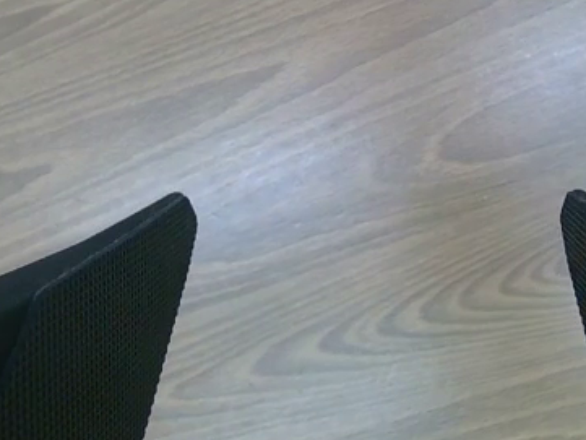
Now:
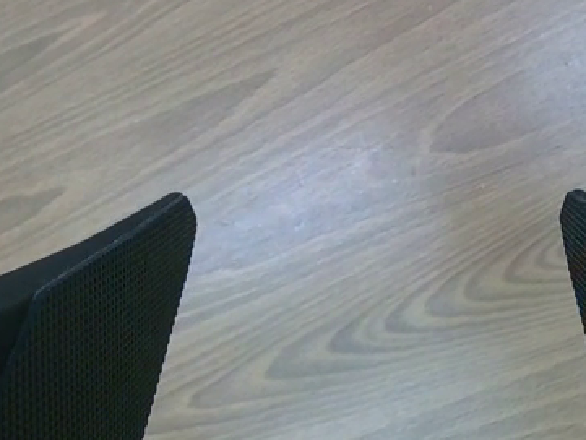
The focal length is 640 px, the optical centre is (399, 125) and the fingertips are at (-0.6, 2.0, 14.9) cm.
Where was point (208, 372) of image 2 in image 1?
[194, 364]
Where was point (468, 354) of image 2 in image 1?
[459, 361]
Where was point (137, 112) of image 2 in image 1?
[134, 94]
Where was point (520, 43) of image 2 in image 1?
[534, 59]
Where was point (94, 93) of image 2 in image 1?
[90, 70]
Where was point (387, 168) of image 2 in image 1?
[391, 172]
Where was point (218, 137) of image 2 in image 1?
[218, 127]
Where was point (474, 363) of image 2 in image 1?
[464, 370]
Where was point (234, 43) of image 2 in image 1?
[242, 32]
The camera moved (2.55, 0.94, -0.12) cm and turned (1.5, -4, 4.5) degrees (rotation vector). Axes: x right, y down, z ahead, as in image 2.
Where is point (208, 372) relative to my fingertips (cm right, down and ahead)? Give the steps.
In image 1: (194, 364)
Lens distortion: small
With the camera's turn undone = (194, 364) rotated by (-1.5, 4, -4.5) degrees = (260, 392)
Disparity in x = 260 - 208 = 52 px
Pixels from centre = 260 - 399 = -139 px
Depth = (focal length · move right - pixels from centre · move ahead) / disparity = (640 · 2.55 - (-139) · (-0.12)) / 52 = (1632 - 16.68) / 52 = 1615.32 / 52 = 31.1 cm
Right of the camera = (x - centre x) · depth / focal length = (208 - 399) · 31.1 / 640 = -9.3 cm
Down from the camera = (y - centre y) · depth / focal length = (372 - 125) · 31.1 / 640 = 12.0 cm
From the fingertips = (right, down, depth) - fingertips = (-9.3, 12.0, 31.1) - (-0.6, 2.0, 14.9) = (-8.7, 10.0, 16.2) cm
Would the fingertips close on that exact spot? no
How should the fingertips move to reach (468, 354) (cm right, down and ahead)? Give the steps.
In image 1: (459, 361)
Lens distortion: small
With the camera's turn undone = (459, 361) rotated by (-1.5, 4, -4.5) degrees = (525, 375)
Disparity in x = 525 - 468 = 57 px
Pixels from centre = 525 - 399 = 126 px
Depth = (focal length · move right - pixels from centre · move ahead) / disparity = (640 · 2.55 - 126 · (-0.12)) / 57 = (1632 - (-15.12)) / 57 = 1647.12 / 57 = 28.9 cm
Right of the camera = (x - centre x) · depth / focal length = (468 - 399) · 28.9 / 640 = 3.1 cm
Down from the camera = (y - centre y) · depth / focal length = (354 - 125) · 28.9 / 640 = 10.3 cm
From the fingertips = (right, down, depth) - fingertips = (3.1, 10.3, 28.9) - (-0.6, 2.0, 14.9) = (3.7, 8.3, 14.0) cm
Would the fingertips close on that exact spot? no
